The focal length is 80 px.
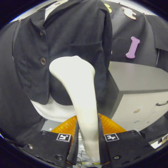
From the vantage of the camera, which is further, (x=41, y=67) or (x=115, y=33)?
(x=115, y=33)

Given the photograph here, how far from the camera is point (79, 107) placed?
118 millimetres

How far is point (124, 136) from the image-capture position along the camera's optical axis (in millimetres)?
53

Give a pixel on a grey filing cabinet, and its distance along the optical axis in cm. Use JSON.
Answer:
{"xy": [141, 81], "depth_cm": 21.6}

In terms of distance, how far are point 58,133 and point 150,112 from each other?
419 mm

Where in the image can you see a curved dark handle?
(162,103)

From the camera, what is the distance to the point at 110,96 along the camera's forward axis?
0.770ft

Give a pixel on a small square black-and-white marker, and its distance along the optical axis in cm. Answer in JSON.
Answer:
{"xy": [64, 137], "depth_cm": 6.0}

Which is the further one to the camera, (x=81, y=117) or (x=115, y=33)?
(x=115, y=33)

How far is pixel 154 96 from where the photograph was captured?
184 mm

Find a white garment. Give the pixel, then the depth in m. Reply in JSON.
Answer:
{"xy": [52, 110], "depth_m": 0.339}

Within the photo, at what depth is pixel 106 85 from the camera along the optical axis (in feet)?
0.88

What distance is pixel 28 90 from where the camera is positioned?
28.8 centimetres

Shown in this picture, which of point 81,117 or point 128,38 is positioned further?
point 128,38

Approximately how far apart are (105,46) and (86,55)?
0.08m

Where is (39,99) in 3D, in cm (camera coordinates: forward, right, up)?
(29.5, -20.0, -7.4)

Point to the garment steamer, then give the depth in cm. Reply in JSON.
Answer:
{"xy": [80, 93], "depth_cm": 12.6}

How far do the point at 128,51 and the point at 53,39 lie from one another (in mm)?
742

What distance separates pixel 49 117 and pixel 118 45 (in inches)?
34.15

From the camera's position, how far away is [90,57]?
0.22 metres

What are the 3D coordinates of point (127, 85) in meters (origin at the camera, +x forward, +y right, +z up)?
(0.198, 0.126, -0.002)

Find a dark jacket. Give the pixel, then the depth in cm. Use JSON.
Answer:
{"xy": [69, 46], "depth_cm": 20.3}

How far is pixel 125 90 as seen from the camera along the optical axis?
0.582 feet
